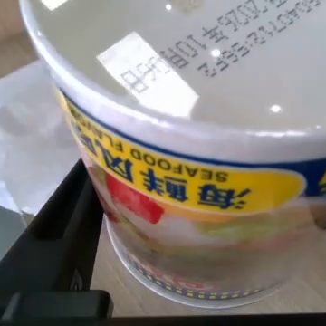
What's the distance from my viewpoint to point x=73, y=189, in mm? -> Seen from the camera, point x=73, y=189 lies at a depth of 105 mm.
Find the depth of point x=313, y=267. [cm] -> Seen from the camera, point x=313, y=267 lies at a depth of 29.1 cm.
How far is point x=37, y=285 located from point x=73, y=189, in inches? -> The vector from point x=37, y=285 to point x=73, y=189 has a length of 1.5 in.
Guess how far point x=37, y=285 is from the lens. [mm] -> Relative to the camera, point x=37, y=285 sits at a depth of 72 mm.
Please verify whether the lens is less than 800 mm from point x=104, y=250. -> yes
